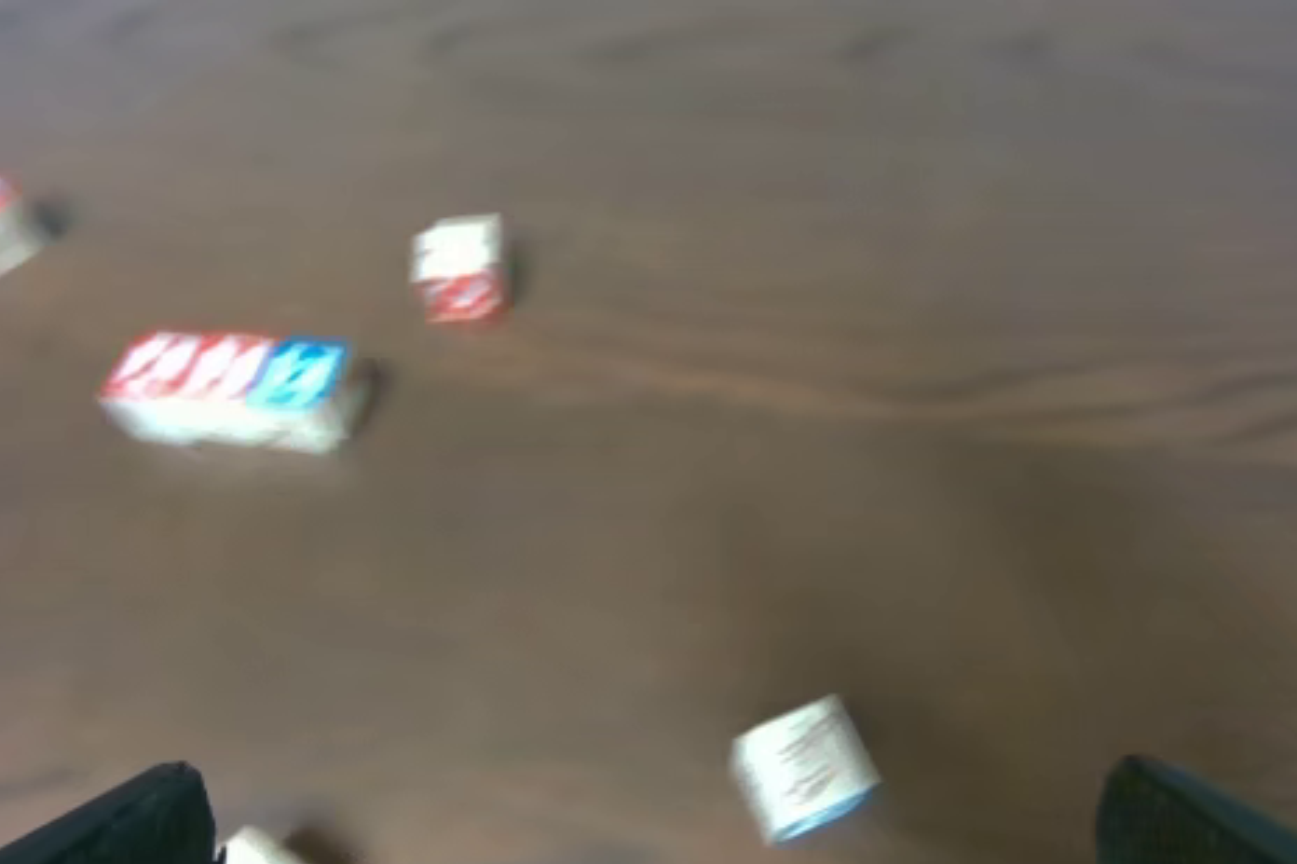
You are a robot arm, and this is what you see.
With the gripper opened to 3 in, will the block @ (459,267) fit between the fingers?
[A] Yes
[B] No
A
